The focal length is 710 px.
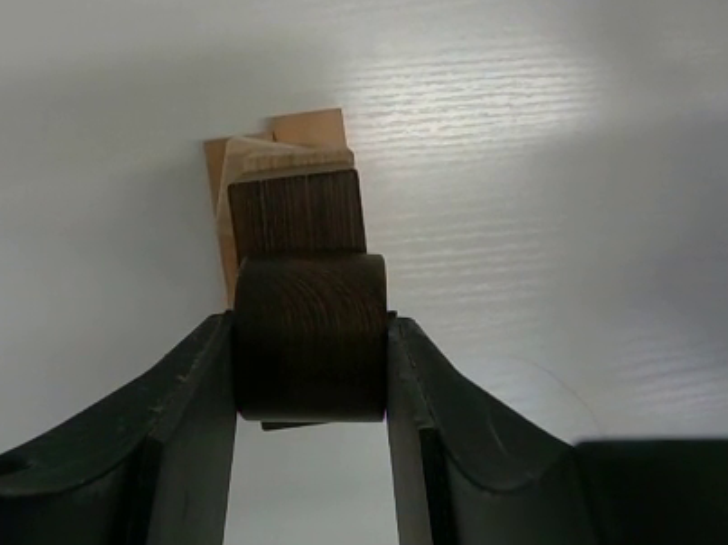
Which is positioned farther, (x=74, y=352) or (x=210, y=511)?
(x=74, y=352)

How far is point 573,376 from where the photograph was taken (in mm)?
283

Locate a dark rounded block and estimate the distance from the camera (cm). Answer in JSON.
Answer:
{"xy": [309, 334], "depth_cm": 14.3}

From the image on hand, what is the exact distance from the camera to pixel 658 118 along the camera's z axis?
0.864 feet

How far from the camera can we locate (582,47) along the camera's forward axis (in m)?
0.26

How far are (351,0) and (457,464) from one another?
0.694 feet

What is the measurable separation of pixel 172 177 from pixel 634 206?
17.4cm

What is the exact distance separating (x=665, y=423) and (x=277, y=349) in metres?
0.21

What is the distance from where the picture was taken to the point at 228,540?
28.8cm

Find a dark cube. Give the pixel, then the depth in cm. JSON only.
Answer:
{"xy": [297, 213], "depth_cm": 16.1}

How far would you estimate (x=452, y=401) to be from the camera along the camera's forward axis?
3.72 inches

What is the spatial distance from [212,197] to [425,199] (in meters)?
0.08

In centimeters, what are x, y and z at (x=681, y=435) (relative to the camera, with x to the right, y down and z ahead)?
(12.8, 6.6, 29.1)

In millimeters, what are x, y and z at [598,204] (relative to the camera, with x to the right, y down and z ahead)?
(89, -26, 269)

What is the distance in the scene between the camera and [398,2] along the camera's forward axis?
248 millimetres

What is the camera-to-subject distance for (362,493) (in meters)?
0.29

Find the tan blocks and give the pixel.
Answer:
[282, 143]

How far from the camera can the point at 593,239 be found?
10.70 inches

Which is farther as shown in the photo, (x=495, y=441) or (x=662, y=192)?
(x=662, y=192)

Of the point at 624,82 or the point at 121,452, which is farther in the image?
the point at 624,82
